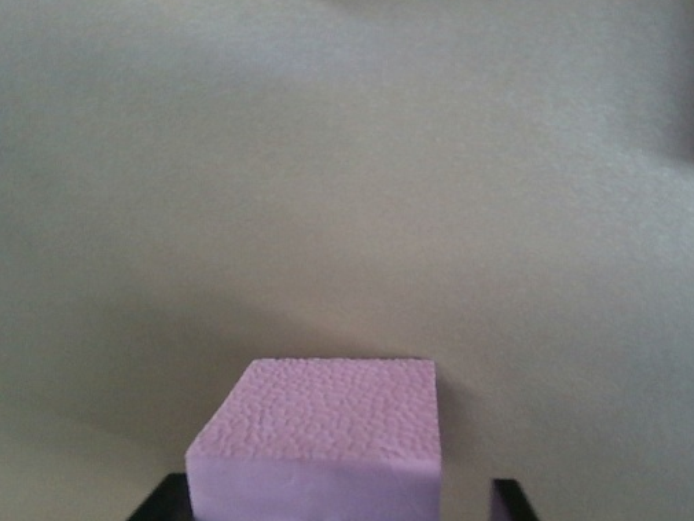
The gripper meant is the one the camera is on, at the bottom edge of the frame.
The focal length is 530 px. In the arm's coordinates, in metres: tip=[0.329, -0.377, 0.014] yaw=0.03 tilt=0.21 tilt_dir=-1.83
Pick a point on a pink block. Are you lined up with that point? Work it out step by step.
Pink block: pixel (312, 466)
Where the gripper would land: (343, 508)
Offset right in the picture ~ -0.001 m
Offset up in the picture ~ 0.039 m
Picture right, in the arm's axes = (cos(yaw), sin(yaw)) = (cos(0.03), sin(0.03)) = (1.000, 0.030)
Picture up, in the arm's axes = (-sin(yaw), cos(yaw)) = (-0.030, 1.000)
Move = offset right * picture right + offset up * picture up = -0.001 * (1.000, 0.030) + 0.039 * (-0.030, 1.000) = (-0.002, 0.039) m
Target = tip + move = (0.329, -0.377) + (-0.002, 0.039) = (0.327, -0.338) m
Length of the move = sqrt((-0.002)**2 + 0.039**2) = 0.039 m
Lined up (within 0.02 m)? 0.039 >= 0.02, so no
